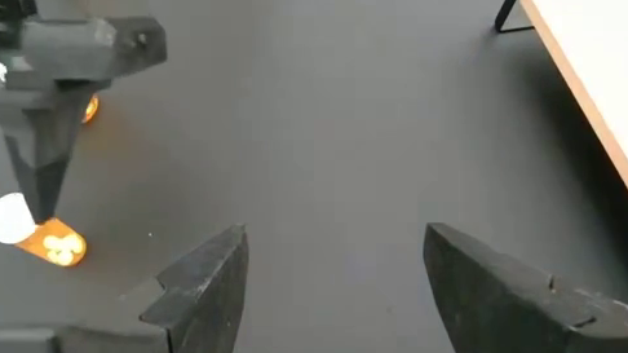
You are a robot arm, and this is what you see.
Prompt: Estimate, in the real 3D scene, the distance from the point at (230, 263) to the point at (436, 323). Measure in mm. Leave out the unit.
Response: 199

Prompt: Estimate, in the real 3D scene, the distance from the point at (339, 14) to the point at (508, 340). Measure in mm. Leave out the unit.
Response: 335

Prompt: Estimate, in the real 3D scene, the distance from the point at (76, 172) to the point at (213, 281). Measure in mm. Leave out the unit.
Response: 268

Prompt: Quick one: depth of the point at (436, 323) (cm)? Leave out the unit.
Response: 24.9

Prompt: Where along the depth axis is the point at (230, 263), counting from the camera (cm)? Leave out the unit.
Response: 8.4

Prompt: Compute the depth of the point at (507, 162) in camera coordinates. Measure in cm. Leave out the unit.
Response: 29.7

